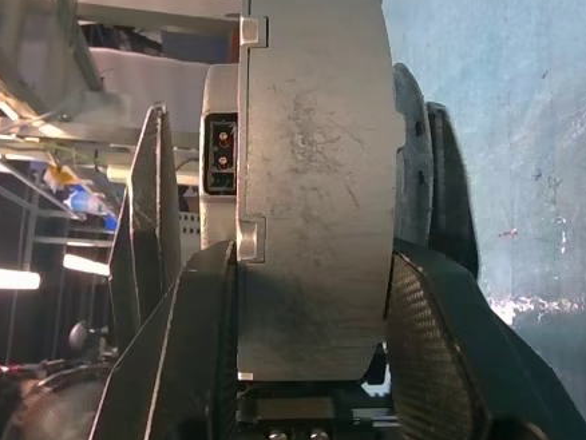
Query: What depth would a depth sensor at the camera report for pixel (155,403) in inches? Leave out the unit.
Result: 2.4
Query: Next: pixel (551,90) or pixel (391,317), which is closer to the camera?
Result: pixel (391,317)
Query: Which is at a greater distance from the camera, pixel (333,345) or pixel (482,86)?
Result: pixel (482,86)
Query: How far off is pixel (286,186) from whoever took this picture in inches? Leave out the unit.
Result: 3.4
Query: i need the depth for pixel (381,199)
I need it in inches. Leave out the unit.
Result: 3.4
Query: What's the distance between pixel (286,186) and pixel (381,199) in inches? Leave out the unit.
Result: 0.6
Query: How far is it from pixel (391,317) over to pixel (482,86) in inches? Leave out the unit.
Result: 7.4
